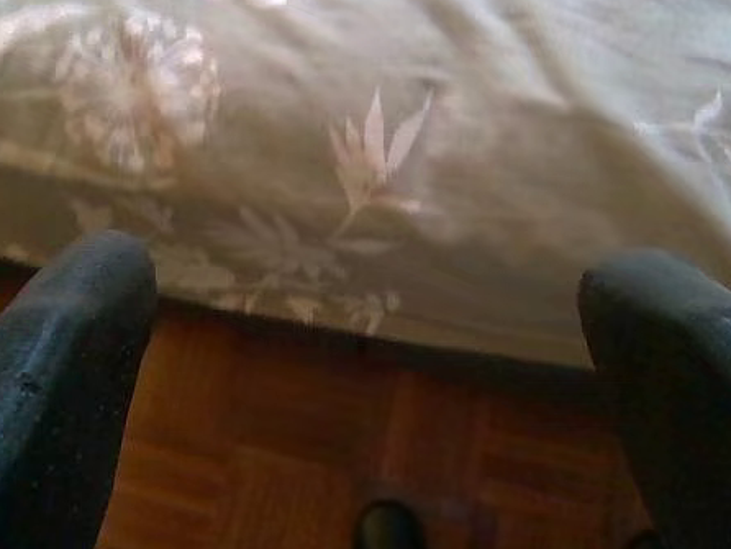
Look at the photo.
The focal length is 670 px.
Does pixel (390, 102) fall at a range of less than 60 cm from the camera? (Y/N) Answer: Y
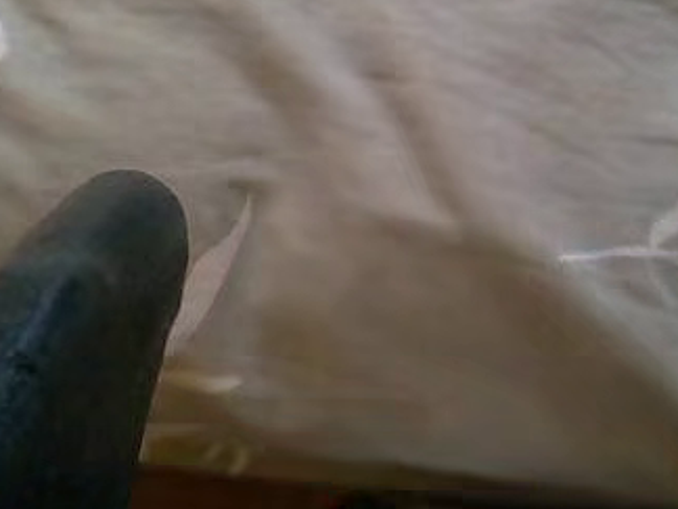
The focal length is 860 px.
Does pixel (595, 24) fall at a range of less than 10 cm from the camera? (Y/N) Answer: N
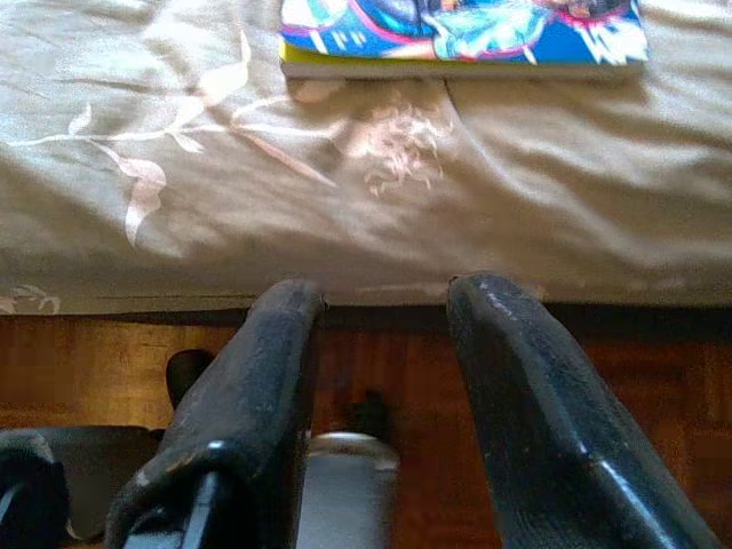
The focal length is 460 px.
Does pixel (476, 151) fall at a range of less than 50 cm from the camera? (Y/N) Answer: Y
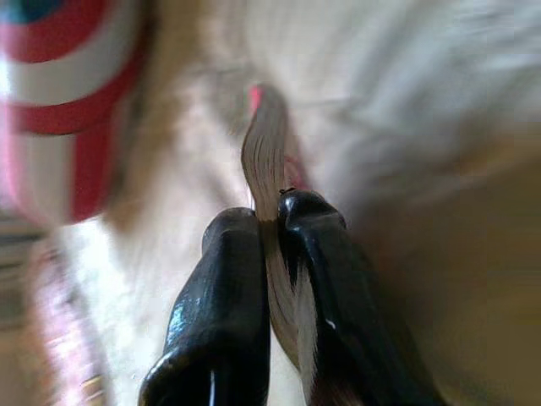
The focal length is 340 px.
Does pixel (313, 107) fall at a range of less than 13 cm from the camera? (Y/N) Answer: N
